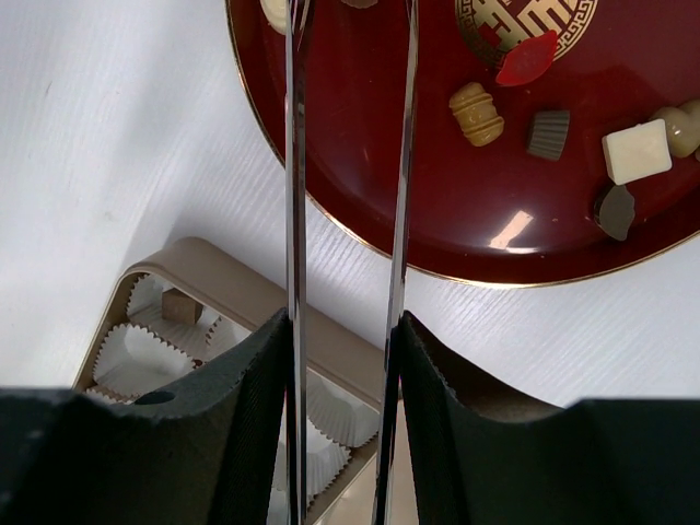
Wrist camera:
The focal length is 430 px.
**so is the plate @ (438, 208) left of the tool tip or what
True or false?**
false

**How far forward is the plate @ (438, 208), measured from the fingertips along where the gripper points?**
approx. 105 millimetres

